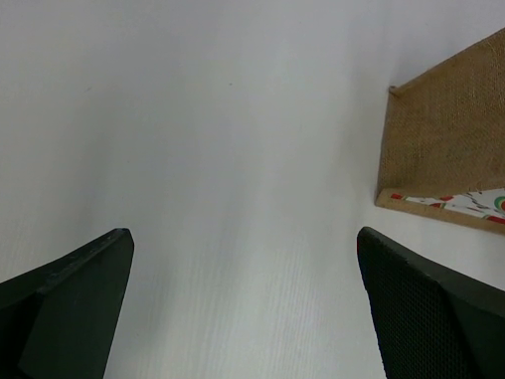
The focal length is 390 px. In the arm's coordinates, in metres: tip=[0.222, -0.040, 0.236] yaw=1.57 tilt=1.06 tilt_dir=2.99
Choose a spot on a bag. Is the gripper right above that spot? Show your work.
Bag: pixel (457, 137)
Going straight down, the gripper lands at: (182, 248)
Error right in the image ≈ 0.239 m
Error up in the image ≈ 0.098 m
Image right, in the arm's axes = (cos(yaw), sin(yaw)) = (cos(1.57), sin(1.57)) = (0.001, 1.000)
Image up, in the arm's axes = (-sin(yaw), cos(yaw)) = (-1.000, 0.001)
Move = error right * image right + error up * image up = 0.239 * (0.001, 1.000) + 0.098 * (-1.000, 0.001) = (-0.098, 0.239) m
New position = tip + move = (0.222, -0.040) + (-0.098, 0.239) = (0.124, 0.199) m
Length of the move = sqrt((-0.098)^2 + 0.239^2) = 0.258 m
Lined up (within 0.02 m)? 0.258 >= 0.02, so no
